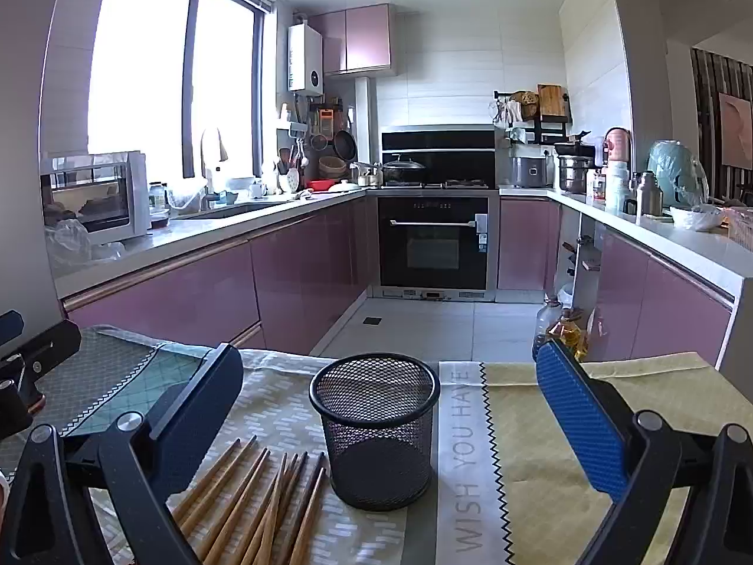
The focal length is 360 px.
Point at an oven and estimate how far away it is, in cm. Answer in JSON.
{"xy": [436, 240], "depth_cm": 239.8}
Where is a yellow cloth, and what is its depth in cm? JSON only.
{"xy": [554, 507], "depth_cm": 19.4}
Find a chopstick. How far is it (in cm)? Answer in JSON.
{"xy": [301, 546], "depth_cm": 17.6}
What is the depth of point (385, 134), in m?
2.747
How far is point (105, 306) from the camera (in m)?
0.590
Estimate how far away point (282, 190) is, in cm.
231.9
